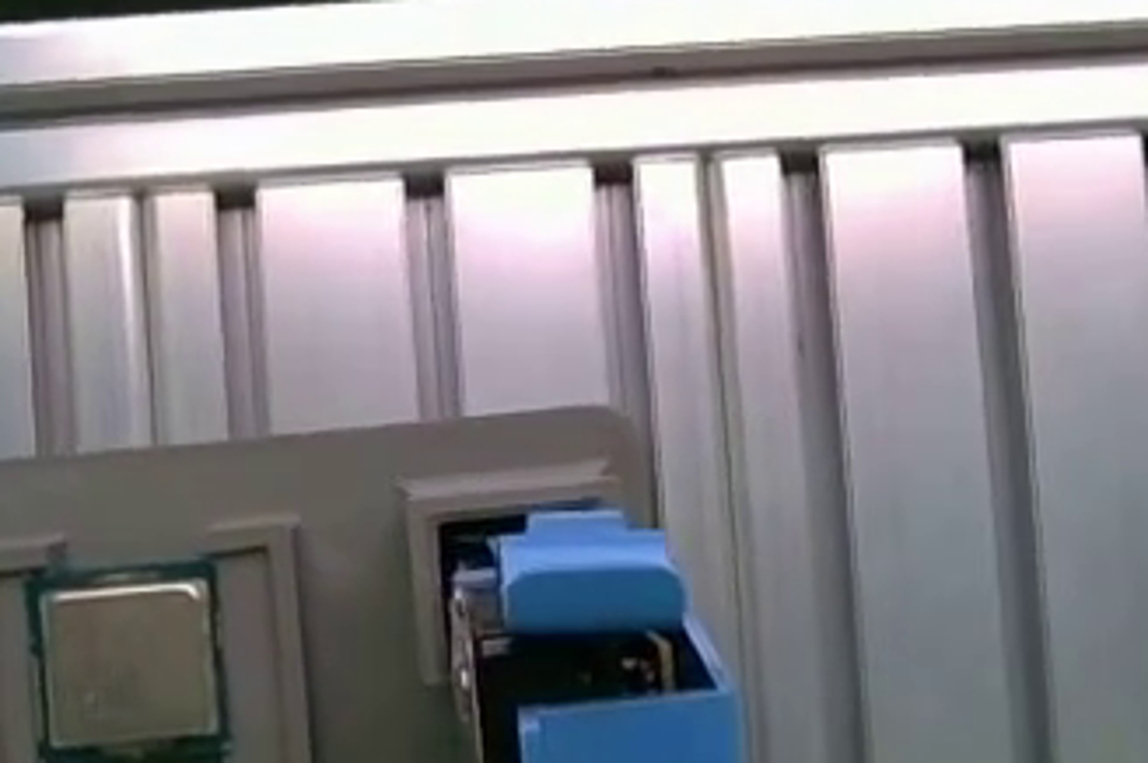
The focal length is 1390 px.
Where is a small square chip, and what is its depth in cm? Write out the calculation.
Location: (124, 635)
Edge pixels: (120, 570), (133, 759)
Apparent size = sqrt((133 - 120)^2 + (759 - 570)^2) = 189 px
Real size ≈ 3.6 cm
Depth = focal length * real size / apparent size = 1390 * 3.6 / 189 = 26.5 cm
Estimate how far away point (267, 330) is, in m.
0.287
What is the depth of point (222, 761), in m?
0.275
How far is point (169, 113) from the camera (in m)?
0.291
